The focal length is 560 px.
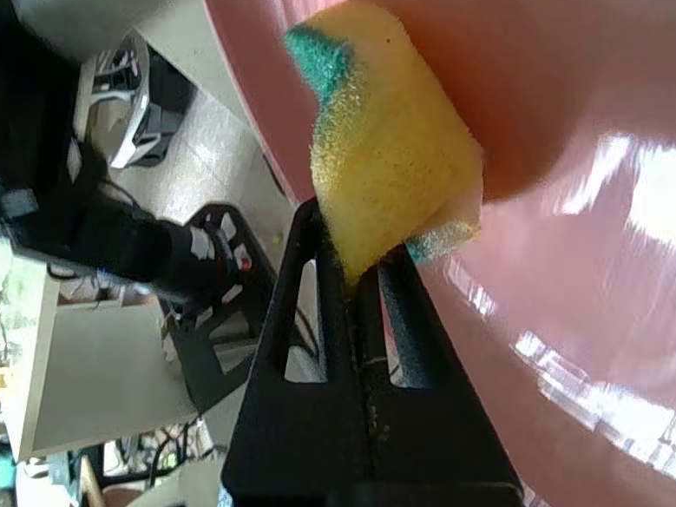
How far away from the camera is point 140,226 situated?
51.9 centimetres

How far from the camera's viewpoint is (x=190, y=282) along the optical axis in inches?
22.75

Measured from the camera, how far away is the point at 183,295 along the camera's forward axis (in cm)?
58.6

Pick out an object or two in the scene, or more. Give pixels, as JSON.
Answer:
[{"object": "plate", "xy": [643, 315]}]

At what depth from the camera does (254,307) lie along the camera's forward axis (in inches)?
23.35

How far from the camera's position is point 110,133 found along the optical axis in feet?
7.47

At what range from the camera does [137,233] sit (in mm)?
514
